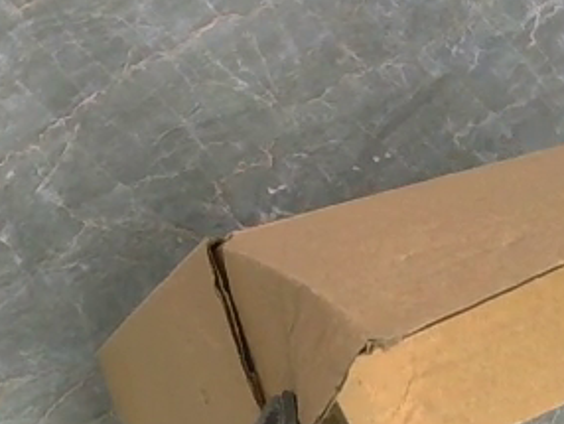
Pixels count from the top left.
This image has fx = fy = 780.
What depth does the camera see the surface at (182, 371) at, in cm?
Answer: Approximately 21.3 centimetres.
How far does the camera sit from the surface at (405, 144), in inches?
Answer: Approximately 16.0 inches.
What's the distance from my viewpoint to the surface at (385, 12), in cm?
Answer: Approximately 42.4 centimetres.
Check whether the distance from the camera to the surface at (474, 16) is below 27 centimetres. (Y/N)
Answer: N.
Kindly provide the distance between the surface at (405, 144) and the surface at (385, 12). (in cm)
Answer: Approximately 7.3 centimetres.
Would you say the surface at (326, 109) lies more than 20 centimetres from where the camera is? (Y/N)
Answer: Y.
